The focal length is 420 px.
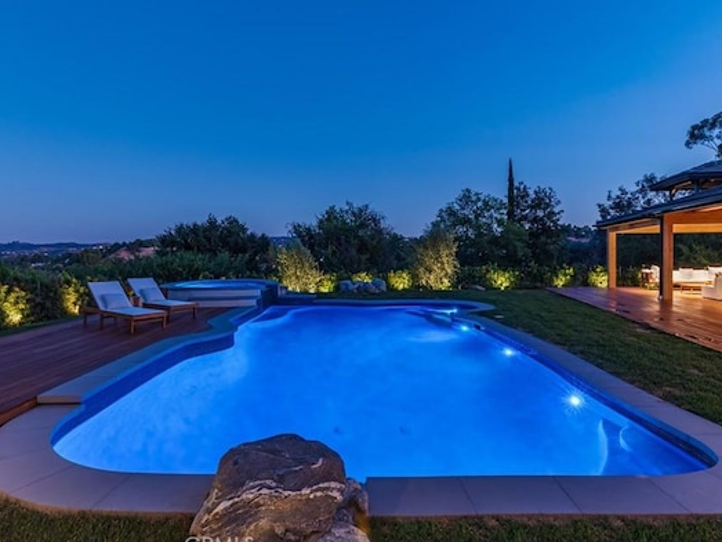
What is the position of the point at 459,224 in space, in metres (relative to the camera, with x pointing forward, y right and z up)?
(19.56, 4.50, 2.14)

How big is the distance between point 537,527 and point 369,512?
816 millimetres

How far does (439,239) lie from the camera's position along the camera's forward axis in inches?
549

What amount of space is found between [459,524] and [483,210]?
18.6 m

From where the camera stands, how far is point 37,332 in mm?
6767

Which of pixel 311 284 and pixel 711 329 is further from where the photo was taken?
pixel 311 284

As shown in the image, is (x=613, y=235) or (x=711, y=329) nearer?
(x=711, y=329)

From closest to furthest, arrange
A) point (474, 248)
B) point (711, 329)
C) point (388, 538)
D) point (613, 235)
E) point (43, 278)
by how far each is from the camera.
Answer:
point (388, 538), point (711, 329), point (43, 278), point (613, 235), point (474, 248)

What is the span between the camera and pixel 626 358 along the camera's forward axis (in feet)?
17.4

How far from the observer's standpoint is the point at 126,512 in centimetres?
216

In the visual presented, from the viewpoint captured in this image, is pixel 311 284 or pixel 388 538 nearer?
pixel 388 538

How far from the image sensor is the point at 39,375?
4.38 m

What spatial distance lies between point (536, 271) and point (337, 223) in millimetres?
7472

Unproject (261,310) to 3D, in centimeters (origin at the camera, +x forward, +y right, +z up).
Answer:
(1018, -240, -94)

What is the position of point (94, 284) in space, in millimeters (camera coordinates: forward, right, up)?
(7581, -4840, -233)

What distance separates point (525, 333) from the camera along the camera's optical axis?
6.95 meters

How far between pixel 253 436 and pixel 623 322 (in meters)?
6.93

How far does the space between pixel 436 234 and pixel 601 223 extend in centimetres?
477

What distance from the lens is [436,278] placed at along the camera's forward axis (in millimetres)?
13910

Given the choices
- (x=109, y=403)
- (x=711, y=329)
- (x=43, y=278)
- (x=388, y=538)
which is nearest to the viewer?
(x=388, y=538)

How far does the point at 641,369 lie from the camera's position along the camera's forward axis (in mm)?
4803

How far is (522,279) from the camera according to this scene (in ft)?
49.6

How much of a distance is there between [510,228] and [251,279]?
10.9 metres
